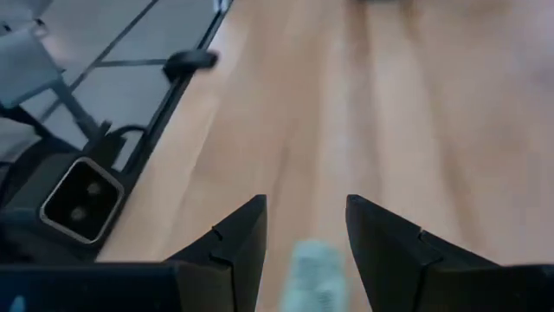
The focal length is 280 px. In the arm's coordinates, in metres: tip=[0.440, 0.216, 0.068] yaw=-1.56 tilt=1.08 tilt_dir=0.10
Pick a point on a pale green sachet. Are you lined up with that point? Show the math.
Pale green sachet: at (313, 269)
Spot straight below the gripper: (316, 263)
Offset right in the image ≈ -0.002 m
Offset up in the image ≈ -0.003 m
Image right, in the arm's axes = (cos(yaw), sin(yaw)) = (cos(-1.56), sin(-1.56)) = (0.011, -1.000)
Image up, in the arm's axes = (-sin(yaw), cos(yaw)) = (1.000, 0.011)
Move = offset right × image right + offset up × image up = -0.002 × (0.011, -1.000) + (-0.003) × (1.000, 0.011) = (-0.003, 0.002) m
New position = tip + move = (0.440, 0.216) + (-0.003, 0.002) = (0.437, 0.218) m
Length of the move = √((-0.003)² + 0.002²) = 0.004 m
Lined up (within 0.02 m)? 0.004 < 0.02, so yes
